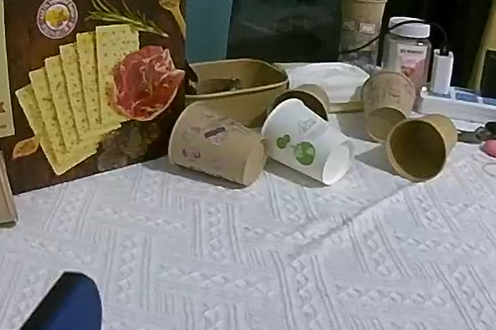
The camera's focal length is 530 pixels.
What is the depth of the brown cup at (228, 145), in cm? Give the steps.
True span ≈ 9.9 cm
Endpoints: (174, 128), (265, 157)
Span in the image = √((265 − 174)² + (157 − 128)²) = 96 px
Depth = focal length × true span ÷ span in the image = 530 × 9.9 ÷ 96 = 54.7 cm
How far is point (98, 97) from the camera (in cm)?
50.9
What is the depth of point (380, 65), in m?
0.855
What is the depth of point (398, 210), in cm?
52.3
